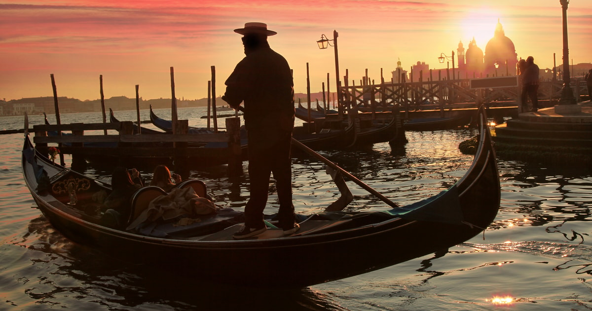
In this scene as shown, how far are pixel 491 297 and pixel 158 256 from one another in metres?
2.66

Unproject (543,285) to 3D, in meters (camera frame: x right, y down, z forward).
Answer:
(1.83, 0.96, 4.09)

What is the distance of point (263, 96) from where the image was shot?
3.76 metres

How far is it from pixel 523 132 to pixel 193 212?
26.6ft

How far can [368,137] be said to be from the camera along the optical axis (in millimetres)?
16906

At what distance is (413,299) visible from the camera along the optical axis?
13.3 ft

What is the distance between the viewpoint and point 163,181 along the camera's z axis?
18.2 ft

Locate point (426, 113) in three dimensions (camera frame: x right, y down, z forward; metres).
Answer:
(5.33, -1.72, 22.55)

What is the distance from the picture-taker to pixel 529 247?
503 cm

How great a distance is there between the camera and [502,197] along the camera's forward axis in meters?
7.54

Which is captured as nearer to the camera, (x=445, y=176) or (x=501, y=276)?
(x=501, y=276)

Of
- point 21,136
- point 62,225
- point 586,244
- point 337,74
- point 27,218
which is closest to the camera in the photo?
point 586,244

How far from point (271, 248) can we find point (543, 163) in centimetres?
787

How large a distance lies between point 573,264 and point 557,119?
21.3 ft

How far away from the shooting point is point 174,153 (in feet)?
40.8

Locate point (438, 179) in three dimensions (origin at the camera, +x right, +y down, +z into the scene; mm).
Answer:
(2577, 433, 10039)

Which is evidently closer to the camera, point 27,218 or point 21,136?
point 27,218

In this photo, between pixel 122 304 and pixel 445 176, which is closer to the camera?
pixel 122 304

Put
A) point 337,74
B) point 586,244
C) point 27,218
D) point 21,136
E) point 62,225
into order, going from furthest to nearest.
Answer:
point 21,136, point 337,74, point 27,218, point 62,225, point 586,244

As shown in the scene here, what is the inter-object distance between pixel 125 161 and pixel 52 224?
7140mm

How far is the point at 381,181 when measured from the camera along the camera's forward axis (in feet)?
33.6

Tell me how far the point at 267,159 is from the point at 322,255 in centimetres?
77

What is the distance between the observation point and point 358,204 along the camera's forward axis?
25.5 feet
